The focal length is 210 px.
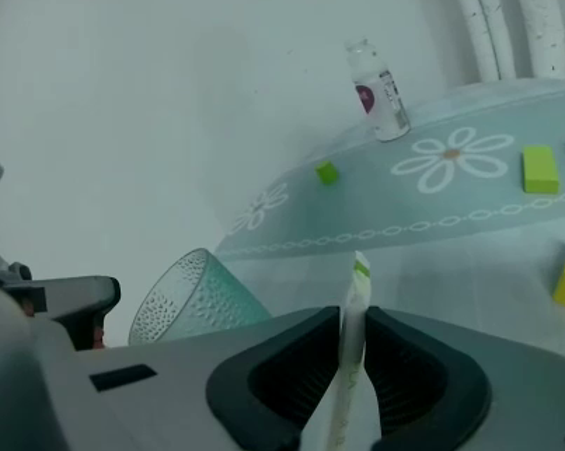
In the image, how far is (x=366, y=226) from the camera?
0.698 feet

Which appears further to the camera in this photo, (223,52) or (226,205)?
(226,205)

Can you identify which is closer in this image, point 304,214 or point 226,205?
point 304,214

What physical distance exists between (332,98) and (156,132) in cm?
59.6

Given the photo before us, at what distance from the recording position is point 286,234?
12.05 inches

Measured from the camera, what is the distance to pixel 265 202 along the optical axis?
1.512 ft

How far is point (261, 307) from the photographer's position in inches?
6.38

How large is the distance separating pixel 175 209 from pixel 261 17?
70.6 cm

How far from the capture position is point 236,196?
78.5cm

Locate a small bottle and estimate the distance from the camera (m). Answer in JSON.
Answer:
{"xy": [379, 94], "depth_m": 0.281}

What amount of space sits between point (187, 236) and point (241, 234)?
0.548m

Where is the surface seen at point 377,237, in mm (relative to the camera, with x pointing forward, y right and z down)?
(191, 91, 13)

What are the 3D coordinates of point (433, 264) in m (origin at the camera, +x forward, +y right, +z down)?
(0.132, 0.111, 0.032)

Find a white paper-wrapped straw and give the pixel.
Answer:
(345,437)

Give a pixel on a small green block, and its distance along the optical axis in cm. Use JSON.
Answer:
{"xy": [328, 171], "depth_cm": 33.7}

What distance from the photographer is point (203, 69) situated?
580 millimetres

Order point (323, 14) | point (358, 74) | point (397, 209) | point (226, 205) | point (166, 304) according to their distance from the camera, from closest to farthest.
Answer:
1. point (166, 304)
2. point (397, 209)
3. point (358, 74)
4. point (323, 14)
5. point (226, 205)

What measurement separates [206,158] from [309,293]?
0.655 meters

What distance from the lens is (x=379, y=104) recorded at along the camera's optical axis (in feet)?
0.958

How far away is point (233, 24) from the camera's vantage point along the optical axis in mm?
511

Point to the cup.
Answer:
(187, 293)
